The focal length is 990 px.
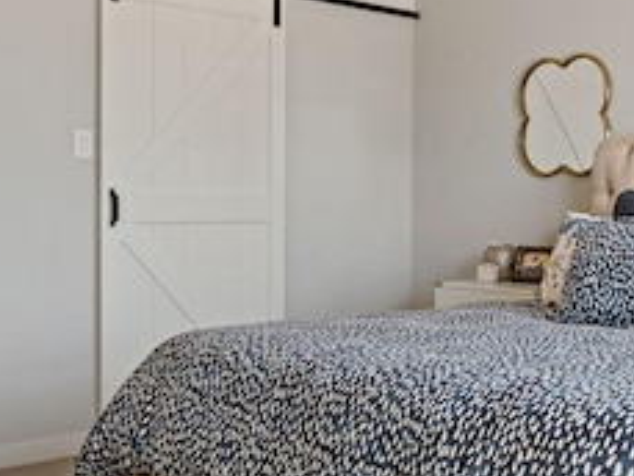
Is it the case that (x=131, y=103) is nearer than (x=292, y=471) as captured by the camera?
No

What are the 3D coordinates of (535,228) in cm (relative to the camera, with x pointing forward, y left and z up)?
(491, -110, 5)

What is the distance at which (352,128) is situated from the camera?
5.38 m

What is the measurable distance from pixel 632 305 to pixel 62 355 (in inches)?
104

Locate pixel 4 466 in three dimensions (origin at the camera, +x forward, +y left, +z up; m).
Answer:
(4.36, 1.21, -0.91)

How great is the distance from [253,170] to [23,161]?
106cm

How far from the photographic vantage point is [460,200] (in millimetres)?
5332

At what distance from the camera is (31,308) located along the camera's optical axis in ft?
14.5

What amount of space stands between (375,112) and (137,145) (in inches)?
54.7

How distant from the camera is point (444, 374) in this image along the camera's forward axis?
2039 millimetres

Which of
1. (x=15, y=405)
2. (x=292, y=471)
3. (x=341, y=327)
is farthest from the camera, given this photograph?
(x=15, y=405)

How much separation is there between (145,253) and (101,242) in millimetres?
212

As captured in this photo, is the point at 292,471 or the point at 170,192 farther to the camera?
the point at 170,192

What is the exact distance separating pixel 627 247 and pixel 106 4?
2.67m

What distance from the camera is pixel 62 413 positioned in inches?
178

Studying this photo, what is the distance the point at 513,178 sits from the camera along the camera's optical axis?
502 cm

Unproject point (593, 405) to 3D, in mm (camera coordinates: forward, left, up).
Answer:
(1664, -475, -290)

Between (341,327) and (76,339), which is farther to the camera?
(76,339)

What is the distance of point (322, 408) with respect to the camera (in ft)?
7.19

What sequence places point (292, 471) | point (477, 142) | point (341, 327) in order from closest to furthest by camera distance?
point (292, 471) → point (341, 327) → point (477, 142)

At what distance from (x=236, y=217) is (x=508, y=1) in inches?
68.9

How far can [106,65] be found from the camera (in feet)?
14.9

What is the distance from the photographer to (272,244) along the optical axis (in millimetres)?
5073
